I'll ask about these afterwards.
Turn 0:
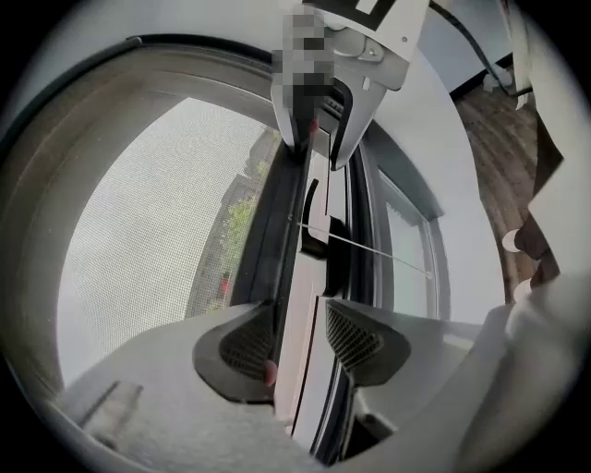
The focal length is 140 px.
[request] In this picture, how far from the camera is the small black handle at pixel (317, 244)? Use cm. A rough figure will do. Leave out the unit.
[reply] 18
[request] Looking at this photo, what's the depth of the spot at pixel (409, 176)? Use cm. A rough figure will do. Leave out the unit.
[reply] 48
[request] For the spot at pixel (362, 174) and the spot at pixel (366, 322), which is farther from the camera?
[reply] spot at pixel (362, 174)
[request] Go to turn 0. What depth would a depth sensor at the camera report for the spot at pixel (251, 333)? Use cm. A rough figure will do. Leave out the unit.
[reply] 6
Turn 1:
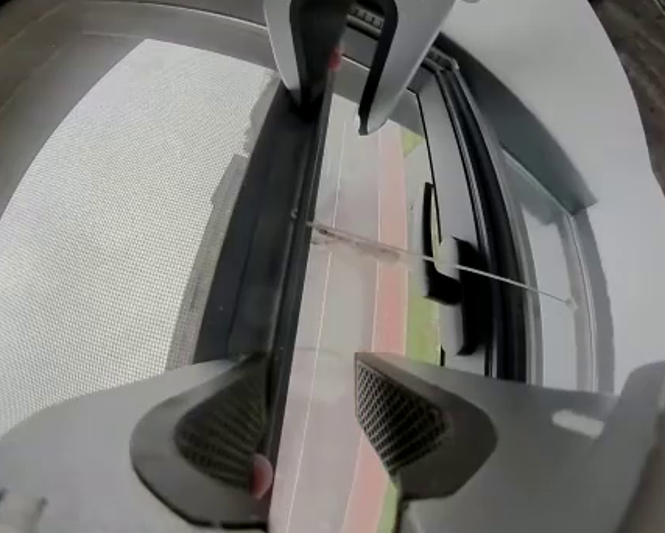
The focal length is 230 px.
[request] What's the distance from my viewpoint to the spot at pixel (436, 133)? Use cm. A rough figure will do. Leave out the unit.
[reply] 29
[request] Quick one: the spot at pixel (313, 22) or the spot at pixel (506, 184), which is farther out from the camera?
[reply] spot at pixel (506, 184)
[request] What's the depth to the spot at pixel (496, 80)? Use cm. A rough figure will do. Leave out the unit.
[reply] 34
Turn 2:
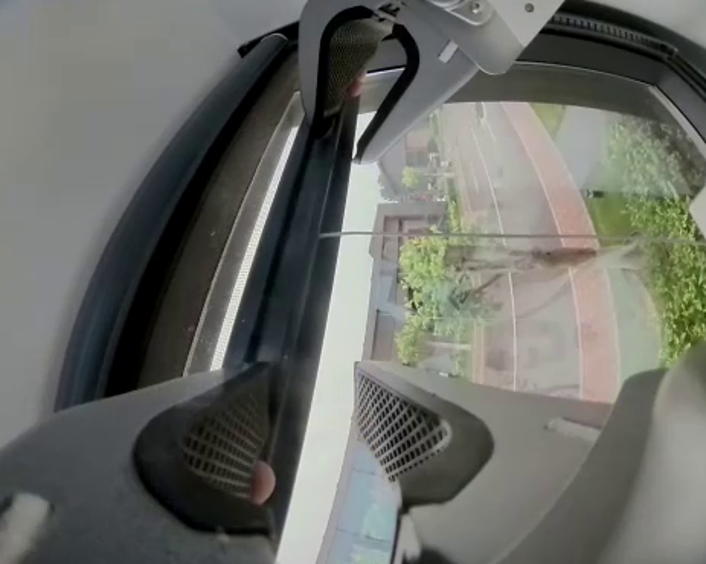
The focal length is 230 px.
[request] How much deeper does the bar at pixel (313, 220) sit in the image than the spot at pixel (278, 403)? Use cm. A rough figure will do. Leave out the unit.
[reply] 2
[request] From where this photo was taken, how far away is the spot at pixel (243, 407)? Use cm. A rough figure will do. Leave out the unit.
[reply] 8
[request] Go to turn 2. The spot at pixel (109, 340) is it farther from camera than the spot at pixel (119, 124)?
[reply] No.
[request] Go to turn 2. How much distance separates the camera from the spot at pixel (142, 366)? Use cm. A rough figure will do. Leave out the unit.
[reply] 12
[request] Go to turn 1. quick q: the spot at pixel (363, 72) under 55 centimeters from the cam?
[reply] Yes.
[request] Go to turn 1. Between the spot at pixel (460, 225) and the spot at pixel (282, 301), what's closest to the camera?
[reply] spot at pixel (282, 301)
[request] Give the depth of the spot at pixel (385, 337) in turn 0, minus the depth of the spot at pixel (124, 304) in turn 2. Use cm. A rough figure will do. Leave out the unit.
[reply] -6
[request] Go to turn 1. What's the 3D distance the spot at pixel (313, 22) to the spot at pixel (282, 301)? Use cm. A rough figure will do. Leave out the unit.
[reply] 17
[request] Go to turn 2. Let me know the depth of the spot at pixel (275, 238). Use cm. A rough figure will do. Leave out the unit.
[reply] 12
